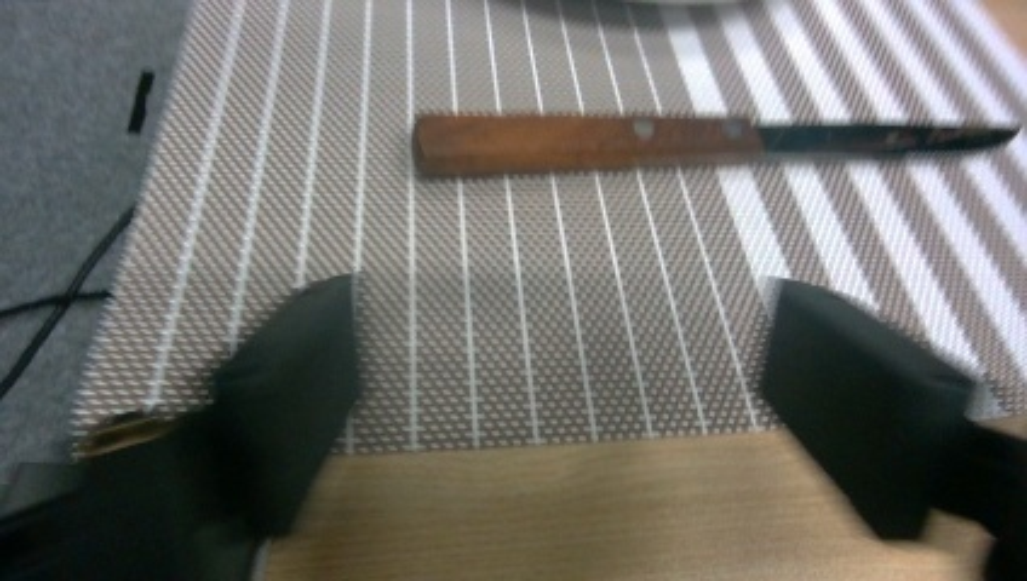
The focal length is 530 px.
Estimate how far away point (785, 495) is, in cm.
11.3
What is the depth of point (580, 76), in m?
0.17
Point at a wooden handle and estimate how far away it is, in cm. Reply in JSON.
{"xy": [466, 144], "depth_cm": 13.2}
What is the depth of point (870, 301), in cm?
14.1
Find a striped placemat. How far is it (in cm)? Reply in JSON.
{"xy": [565, 308], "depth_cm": 12.7}
